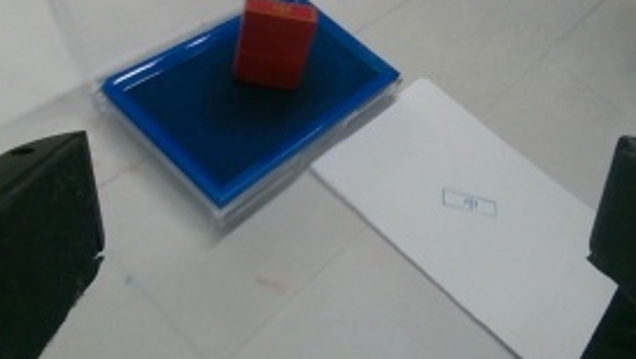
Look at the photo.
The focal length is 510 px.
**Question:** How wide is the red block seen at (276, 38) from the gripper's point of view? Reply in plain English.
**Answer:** The red block seen at (276, 38) is roughly 1.3 inches across.

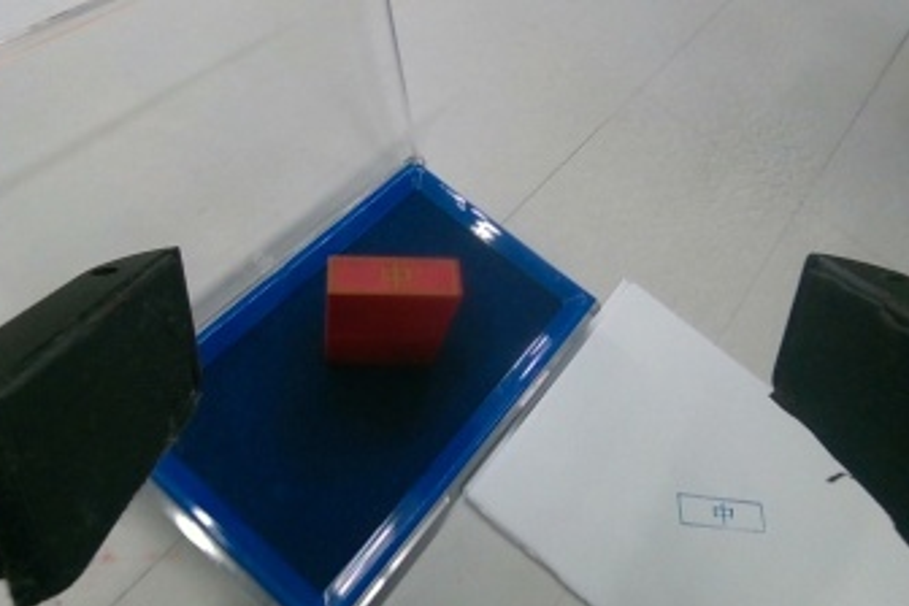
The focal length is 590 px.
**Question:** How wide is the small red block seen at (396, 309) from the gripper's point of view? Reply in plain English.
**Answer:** The small red block seen at (396, 309) is roughly 1.3 inches across.

